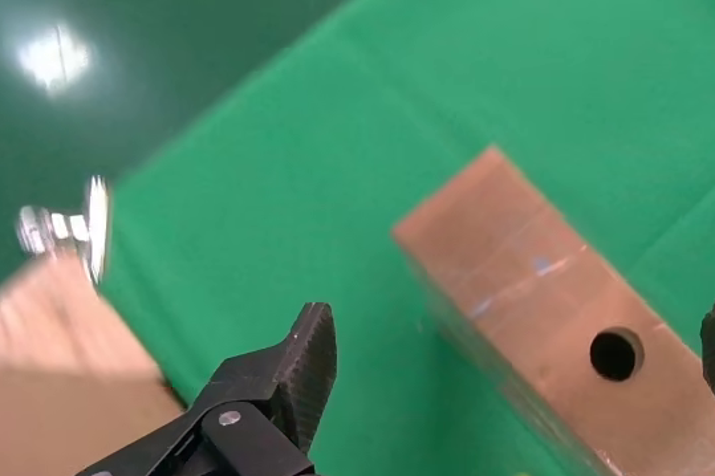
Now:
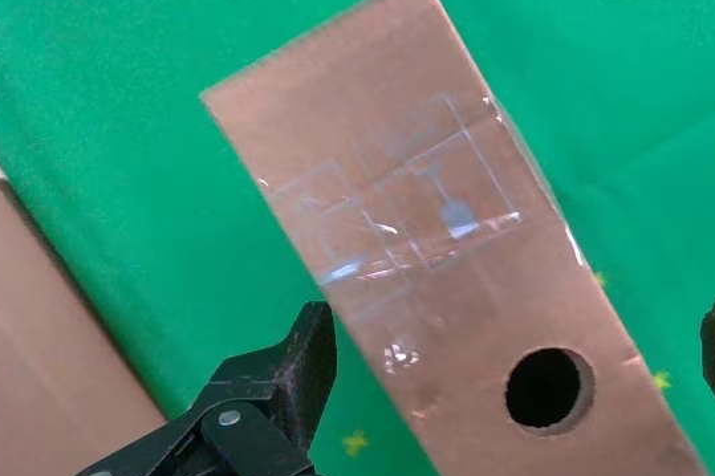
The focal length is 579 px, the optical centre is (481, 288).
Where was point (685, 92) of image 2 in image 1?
[659, 201]
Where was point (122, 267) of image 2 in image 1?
hidden
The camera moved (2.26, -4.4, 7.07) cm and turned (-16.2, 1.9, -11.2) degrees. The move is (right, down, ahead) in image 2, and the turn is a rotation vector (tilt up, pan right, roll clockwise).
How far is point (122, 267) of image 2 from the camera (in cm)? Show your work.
Same point in image 1: hidden, so can't triangulate
Depth ≈ 33.5 cm
